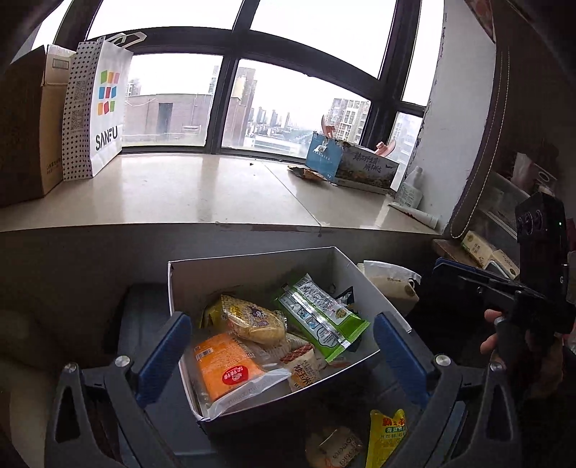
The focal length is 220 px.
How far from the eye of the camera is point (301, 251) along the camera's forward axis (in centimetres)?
37.0

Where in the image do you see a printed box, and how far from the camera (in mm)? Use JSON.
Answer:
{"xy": [356, 162], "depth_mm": 725}

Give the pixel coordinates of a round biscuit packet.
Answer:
[333,450]

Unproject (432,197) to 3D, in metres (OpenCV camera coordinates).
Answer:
(0.567, -0.198, 0.689)

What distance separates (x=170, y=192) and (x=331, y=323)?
402mm

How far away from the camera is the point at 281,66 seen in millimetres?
647

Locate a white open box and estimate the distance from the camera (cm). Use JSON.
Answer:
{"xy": [252, 268], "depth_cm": 33.9}

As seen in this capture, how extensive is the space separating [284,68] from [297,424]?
1.060 m

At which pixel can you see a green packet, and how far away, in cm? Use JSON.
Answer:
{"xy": [320, 317], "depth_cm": 30.5}

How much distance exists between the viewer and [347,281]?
0.378 meters

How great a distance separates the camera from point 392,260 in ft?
1.990

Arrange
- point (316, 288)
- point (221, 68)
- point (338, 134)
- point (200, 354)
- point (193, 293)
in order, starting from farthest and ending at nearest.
1. point (338, 134)
2. point (221, 68)
3. point (316, 288)
4. point (193, 293)
5. point (200, 354)

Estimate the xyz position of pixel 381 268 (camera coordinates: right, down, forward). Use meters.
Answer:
(0.191, 0.038, 0.407)

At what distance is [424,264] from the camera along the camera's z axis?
0.724m

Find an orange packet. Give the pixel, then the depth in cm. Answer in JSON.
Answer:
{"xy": [227, 367], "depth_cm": 19.3}

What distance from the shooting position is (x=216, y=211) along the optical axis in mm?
393

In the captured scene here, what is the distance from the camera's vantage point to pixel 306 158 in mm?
897

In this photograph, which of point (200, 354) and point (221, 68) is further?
point (221, 68)

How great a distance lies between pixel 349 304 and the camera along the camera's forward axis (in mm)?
328

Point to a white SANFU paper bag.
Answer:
[97, 108]

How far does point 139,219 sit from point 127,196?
0.116 meters

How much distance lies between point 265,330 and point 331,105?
97.1 cm

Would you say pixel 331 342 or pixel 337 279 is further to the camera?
pixel 337 279
